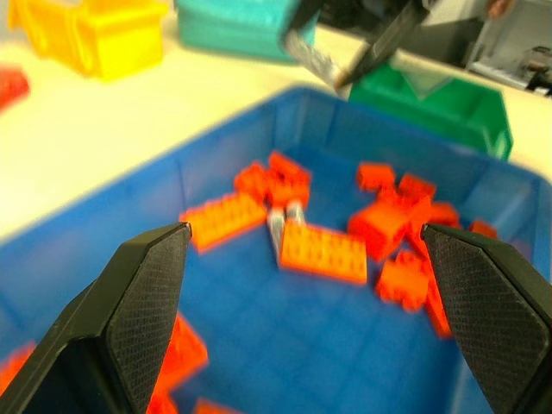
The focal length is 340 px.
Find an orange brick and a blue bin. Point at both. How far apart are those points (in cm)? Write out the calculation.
Orange brick: at (316, 250), depth ≈ 22.6 cm
Blue bin: at (297, 342), depth ≈ 19.8 cm
Offset in the image plane ≈ 5.3 cm
Depth offset = 22.6 − 19.8 = 2.8 cm
Straight-line distance = √(offset in the image plane² + depth offset²) = √(5.3² + 2.8²) = 6.0 cm
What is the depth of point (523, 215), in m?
0.26
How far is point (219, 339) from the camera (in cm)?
19.4
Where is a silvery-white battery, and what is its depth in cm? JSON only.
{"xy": [277, 219], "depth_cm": 25.3}
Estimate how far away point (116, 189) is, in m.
0.19
